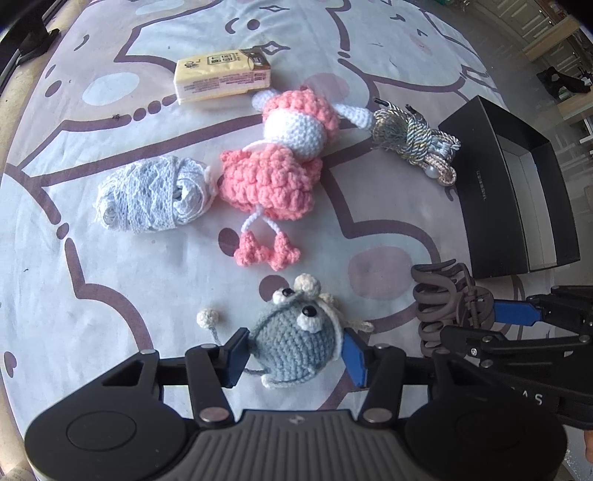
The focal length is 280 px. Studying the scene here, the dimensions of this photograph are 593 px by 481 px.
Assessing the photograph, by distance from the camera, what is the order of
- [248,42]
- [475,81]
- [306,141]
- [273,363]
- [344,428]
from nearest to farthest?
[344,428] < [273,363] < [306,141] < [248,42] < [475,81]

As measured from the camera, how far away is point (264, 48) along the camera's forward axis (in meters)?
0.21

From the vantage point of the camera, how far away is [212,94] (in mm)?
177

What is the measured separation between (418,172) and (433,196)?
2.7cm

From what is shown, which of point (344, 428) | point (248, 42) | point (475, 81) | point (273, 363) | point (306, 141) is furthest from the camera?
point (475, 81)

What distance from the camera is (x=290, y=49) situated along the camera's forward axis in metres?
0.22

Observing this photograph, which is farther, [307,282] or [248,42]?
[248,42]

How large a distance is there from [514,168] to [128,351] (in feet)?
1.63

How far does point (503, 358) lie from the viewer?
114 mm

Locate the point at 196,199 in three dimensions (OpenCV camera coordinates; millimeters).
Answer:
(-58, -41, 151)

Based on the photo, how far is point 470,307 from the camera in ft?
0.57

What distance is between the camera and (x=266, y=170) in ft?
0.49

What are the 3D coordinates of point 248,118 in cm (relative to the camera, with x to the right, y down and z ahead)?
(-3.8, -12.4, 19.9)

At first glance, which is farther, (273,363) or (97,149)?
(97,149)

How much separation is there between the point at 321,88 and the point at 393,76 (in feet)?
0.35

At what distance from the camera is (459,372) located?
0.08m

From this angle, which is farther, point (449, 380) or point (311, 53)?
point (311, 53)

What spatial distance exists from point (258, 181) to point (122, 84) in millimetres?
194

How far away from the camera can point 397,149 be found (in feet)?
0.72

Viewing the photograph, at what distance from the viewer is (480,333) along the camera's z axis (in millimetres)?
141

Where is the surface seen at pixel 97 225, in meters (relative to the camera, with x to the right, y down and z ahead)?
(-0.149, -0.034, 0.167)

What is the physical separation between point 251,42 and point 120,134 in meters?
0.16

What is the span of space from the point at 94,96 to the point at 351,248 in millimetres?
282
